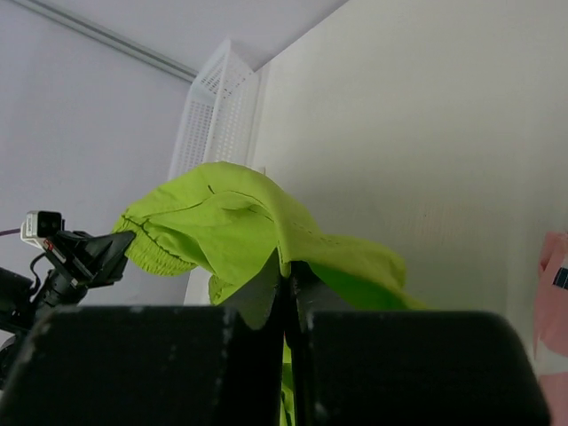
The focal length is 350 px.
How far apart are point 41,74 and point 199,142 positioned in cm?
37.3

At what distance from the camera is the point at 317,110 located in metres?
0.57

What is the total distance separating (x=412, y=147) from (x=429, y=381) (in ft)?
1.26

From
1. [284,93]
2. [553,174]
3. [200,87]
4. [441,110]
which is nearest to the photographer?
[553,174]

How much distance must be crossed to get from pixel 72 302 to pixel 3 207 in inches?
15.69

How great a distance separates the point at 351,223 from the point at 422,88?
6.98 inches

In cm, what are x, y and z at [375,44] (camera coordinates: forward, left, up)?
(48.3, -12.3, 23.9)

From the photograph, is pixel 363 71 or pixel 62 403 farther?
pixel 363 71

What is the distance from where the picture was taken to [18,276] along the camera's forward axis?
0.50m

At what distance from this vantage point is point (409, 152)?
386mm

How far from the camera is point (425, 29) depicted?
41.1 centimetres

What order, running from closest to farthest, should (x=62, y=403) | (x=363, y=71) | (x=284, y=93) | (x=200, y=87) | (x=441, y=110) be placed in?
(x=62, y=403) < (x=441, y=110) < (x=363, y=71) < (x=284, y=93) < (x=200, y=87)

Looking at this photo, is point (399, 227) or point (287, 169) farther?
point (287, 169)

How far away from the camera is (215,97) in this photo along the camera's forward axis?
3.048ft

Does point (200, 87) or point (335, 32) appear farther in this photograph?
point (200, 87)

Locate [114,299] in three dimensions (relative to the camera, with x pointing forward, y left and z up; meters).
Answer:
(0.828, 0.418, -0.202)

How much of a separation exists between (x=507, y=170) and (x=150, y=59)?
0.85 meters

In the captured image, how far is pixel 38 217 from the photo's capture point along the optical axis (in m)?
0.51

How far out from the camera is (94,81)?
0.83m

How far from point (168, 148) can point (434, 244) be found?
76.9 centimetres

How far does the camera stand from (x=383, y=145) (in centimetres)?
42.2

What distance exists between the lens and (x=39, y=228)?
50.5 centimetres

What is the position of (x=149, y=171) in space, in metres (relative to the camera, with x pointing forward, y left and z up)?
(0.888, 0.356, 0.112)
